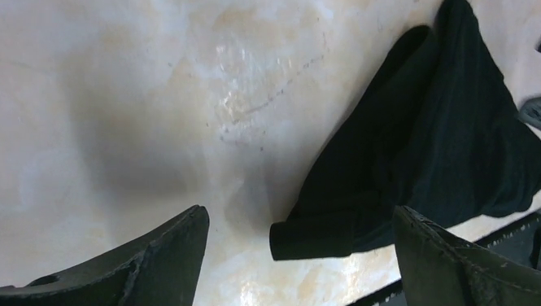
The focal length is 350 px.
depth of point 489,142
Along the camera's viewing axis, point 489,142 is 254 millimetres out.
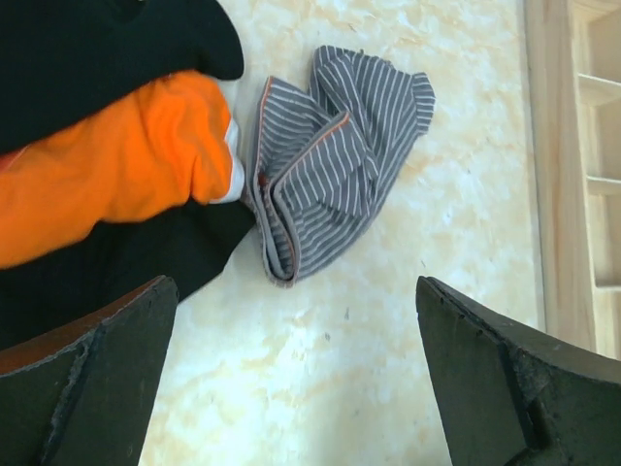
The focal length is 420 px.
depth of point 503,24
Along the camera's viewing axis, point 503,24 is 473 millimetres out.
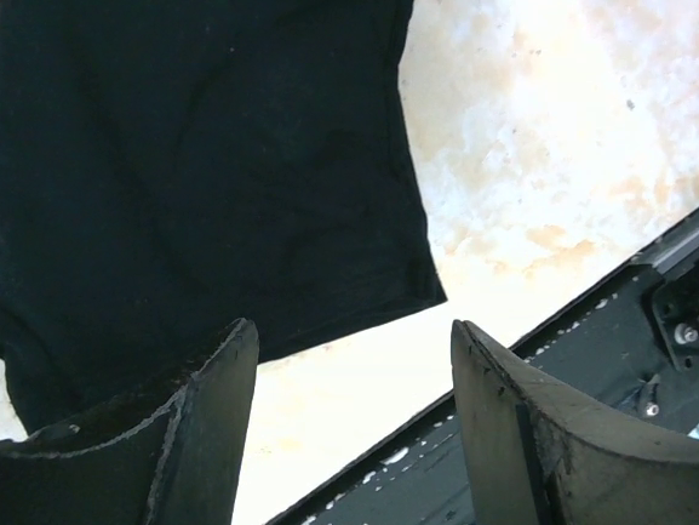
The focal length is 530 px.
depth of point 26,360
Along the camera's viewing axis, point 26,360 is 207 millimetres out.
